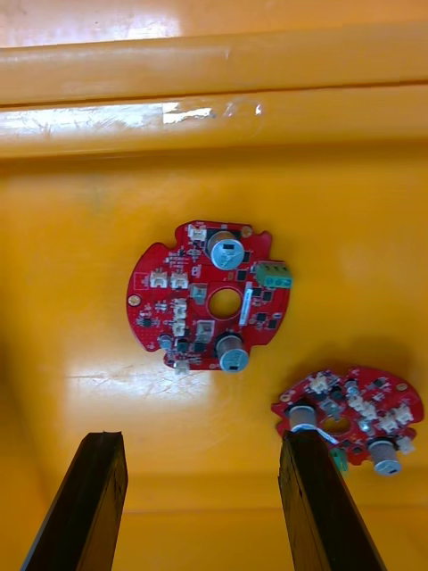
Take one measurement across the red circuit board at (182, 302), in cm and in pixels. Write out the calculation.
Physical span ≈ 7.4 cm
Opposite edges: (129, 320), (255, 278)
Span in pixels = √((255 - 129)² + (320 - 278)²) = 133 px
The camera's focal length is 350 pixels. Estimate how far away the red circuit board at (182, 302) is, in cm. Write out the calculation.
Distance = focal length · physical span / span in pixels = 350 · 7.4 / 133 = 19.5 cm
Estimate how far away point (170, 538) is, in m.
0.261
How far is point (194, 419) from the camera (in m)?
0.240
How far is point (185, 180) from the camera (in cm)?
18.0
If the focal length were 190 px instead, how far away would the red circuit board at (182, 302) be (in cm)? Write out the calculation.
Distance = focal length · physical span / span in pixels = 190 · 7.4 / 133 = 10.6 cm
